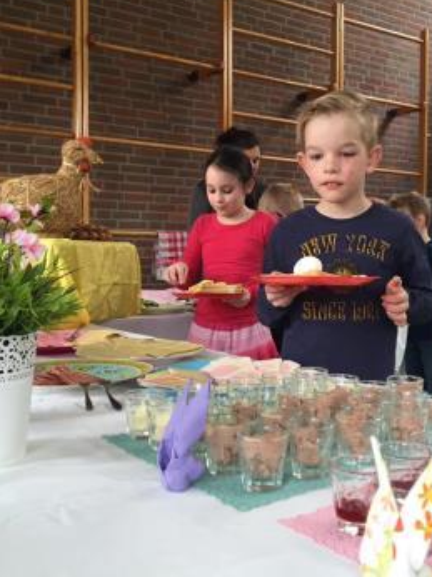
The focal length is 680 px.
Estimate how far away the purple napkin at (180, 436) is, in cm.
88.7
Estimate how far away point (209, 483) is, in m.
0.867
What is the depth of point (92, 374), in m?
1.423
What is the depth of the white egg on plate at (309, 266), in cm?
165.7
